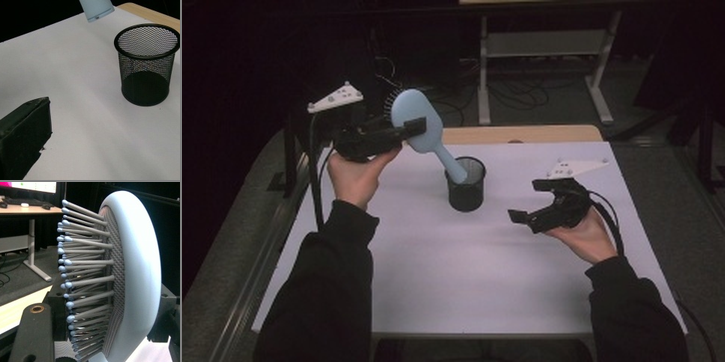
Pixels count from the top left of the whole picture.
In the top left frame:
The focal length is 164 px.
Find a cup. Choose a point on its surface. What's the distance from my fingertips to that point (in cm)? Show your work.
Where the fingertips would meet: at (126, 99), depth ≈ 11.2 cm
Cup: at (148, 63), depth ≈ 20.2 cm
Ahead = object depth − fingertip depth = 20.2 − 11.2 = 9.0 cm
Right of the fingertips ≈ 3.4 cm
Down from the fingertips ≈ -3.9 cm
Straight-line distance = √(ahead² + right² + down²) = √(9.0² + 3.4² + (-3.9)²) = 10.4 cm
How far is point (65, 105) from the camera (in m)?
0.288
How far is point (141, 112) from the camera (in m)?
0.258
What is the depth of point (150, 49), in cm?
26.3
